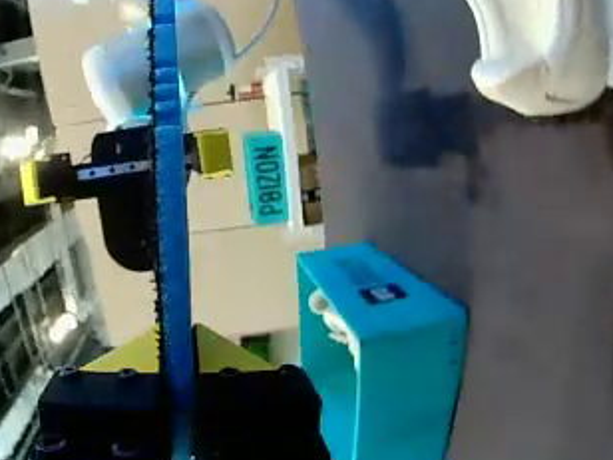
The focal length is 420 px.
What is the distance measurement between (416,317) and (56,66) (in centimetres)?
221.6

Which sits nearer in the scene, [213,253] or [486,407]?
[486,407]

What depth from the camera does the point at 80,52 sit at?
1.842 metres

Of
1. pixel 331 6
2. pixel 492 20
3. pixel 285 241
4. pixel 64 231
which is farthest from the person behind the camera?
pixel 64 231

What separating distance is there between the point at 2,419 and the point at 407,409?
23.399 feet

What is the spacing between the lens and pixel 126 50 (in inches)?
15.35

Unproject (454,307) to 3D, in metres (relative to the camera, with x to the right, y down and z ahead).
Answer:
(0.181, 0.095, 0.480)

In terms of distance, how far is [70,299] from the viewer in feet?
23.063

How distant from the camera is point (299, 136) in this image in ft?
6.752

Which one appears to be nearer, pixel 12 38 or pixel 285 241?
pixel 285 241

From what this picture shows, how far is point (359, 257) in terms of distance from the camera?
718mm

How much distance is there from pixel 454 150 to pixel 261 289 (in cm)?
241.4

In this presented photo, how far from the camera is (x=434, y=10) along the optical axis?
417 mm

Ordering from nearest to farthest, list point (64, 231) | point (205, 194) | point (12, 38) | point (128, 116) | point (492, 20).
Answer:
point (492, 20) → point (128, 116) → point (205, 194) → point (12, 38) → point (64, 231)

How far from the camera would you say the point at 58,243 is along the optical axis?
6562 millimetres

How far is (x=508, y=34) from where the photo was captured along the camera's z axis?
230mm

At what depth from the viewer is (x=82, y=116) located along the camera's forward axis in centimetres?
201.2

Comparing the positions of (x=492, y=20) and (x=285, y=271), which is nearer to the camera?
(x=492, y=20)

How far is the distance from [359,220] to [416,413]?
1.400 ft

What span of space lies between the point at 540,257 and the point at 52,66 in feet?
7.658

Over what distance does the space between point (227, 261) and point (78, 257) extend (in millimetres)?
5585

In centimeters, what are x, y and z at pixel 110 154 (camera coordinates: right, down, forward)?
(-14.3, -5.5, 28.2)

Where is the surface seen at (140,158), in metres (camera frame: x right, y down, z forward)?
(-0.120, -0.051, 0.285)
